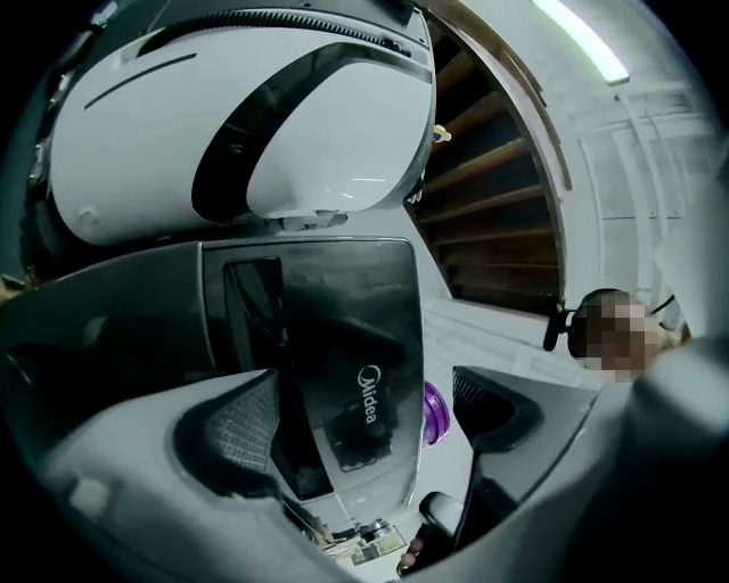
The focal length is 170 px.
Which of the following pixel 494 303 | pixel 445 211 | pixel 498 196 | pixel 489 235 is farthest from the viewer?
pixel 494 303

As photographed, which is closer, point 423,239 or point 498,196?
point 498,196

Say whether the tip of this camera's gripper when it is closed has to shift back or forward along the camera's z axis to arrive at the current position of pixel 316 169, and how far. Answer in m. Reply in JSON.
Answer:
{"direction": "forward", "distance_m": 0.148}

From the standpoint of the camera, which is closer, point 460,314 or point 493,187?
point 493,187

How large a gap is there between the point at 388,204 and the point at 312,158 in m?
0.28

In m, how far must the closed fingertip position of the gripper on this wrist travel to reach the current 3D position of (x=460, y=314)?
2.01

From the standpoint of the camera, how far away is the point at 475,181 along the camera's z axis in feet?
3.30

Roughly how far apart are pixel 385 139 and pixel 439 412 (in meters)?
0.56

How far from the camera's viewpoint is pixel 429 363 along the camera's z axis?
2.70m

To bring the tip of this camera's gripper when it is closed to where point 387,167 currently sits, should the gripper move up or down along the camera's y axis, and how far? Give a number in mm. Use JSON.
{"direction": "up", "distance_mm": 286}

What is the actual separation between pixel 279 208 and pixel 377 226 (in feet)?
4.39

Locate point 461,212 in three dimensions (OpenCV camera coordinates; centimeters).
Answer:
(79.3, -62.2, 126.8)

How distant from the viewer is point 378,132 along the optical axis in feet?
0.80

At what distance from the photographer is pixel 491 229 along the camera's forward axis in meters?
1.11

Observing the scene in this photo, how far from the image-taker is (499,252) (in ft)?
3.92

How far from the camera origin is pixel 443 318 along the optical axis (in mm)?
2052

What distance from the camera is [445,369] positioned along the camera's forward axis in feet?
7.74

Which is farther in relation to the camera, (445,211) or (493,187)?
(445,211)

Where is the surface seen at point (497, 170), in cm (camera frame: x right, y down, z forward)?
(84.7, -75.8, 83.2)

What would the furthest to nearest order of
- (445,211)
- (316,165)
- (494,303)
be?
1. (494,303)
2. (445,211)
3. (316,165)

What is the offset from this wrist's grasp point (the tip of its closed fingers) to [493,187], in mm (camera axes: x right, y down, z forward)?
(829, -710, 781)

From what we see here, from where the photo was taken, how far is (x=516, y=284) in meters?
1.19

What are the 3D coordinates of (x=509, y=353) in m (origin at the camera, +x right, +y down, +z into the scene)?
(1.525, 0.715, 1.462)

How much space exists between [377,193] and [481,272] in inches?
63.85

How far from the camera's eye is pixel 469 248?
4.824 feet

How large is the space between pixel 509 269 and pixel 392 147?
1.54 m

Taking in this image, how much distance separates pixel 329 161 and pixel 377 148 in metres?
0.09
